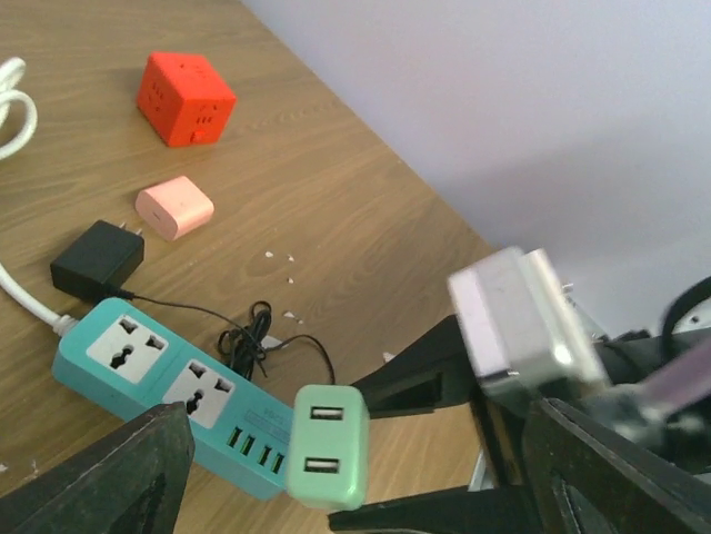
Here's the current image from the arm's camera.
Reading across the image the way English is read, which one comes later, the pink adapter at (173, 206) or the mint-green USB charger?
The mint-green USB charger
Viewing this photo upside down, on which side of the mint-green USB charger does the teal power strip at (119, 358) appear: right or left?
Right
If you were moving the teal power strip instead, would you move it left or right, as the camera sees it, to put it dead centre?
Right
